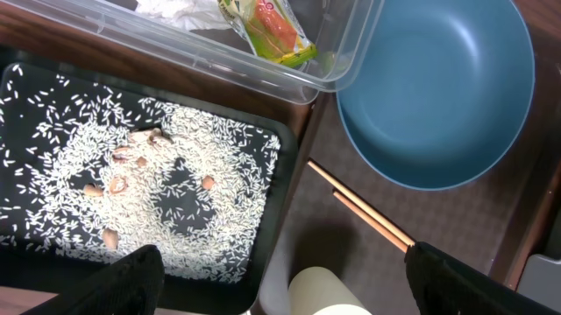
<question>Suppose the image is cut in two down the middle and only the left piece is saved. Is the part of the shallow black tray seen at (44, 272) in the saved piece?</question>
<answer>yes</answer>
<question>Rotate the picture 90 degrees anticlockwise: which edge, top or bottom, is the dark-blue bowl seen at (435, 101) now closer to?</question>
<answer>top</answer>
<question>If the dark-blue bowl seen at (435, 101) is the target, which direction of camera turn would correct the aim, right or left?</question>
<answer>right</answer>
